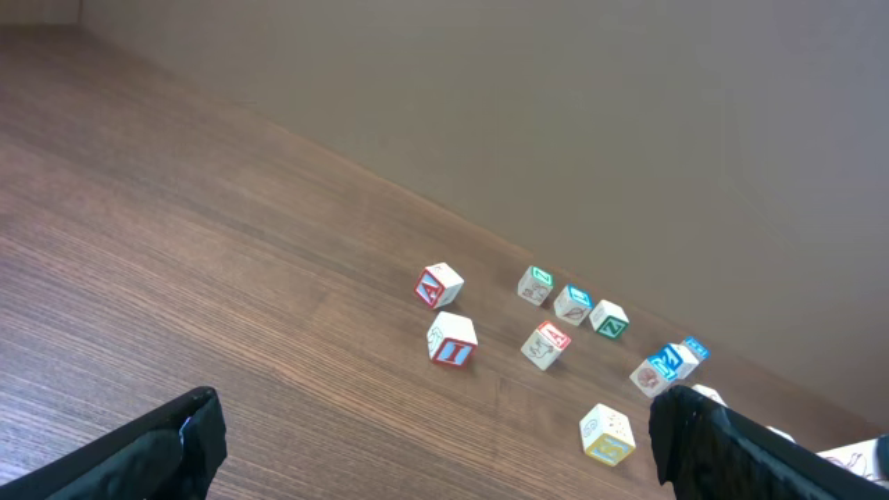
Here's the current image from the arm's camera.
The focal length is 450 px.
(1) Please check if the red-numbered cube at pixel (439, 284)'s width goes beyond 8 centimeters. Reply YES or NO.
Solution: NO
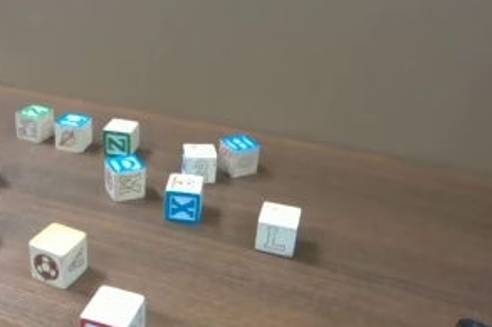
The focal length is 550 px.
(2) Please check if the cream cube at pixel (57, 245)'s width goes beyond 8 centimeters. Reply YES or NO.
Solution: NO
